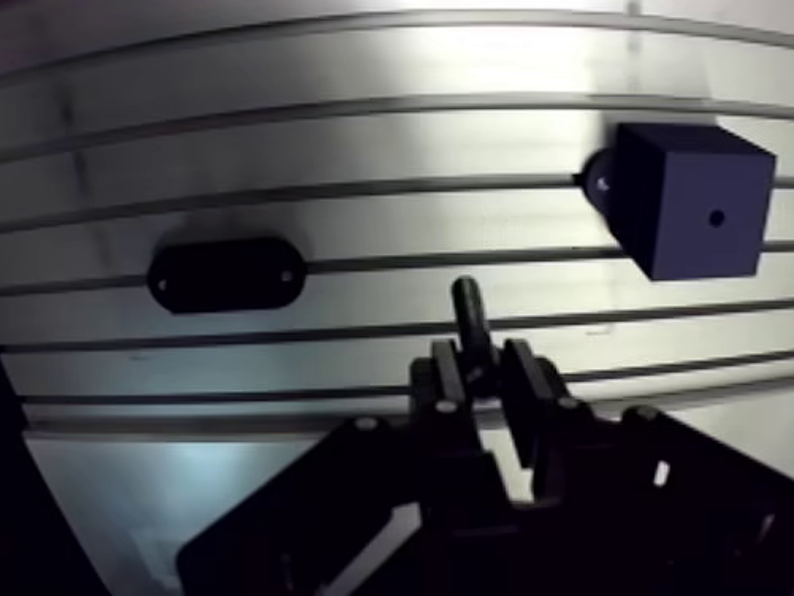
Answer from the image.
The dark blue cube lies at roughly 0.29 m from the camera.
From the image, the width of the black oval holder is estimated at 0.04 m.
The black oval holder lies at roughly 0.37 m from the camera.
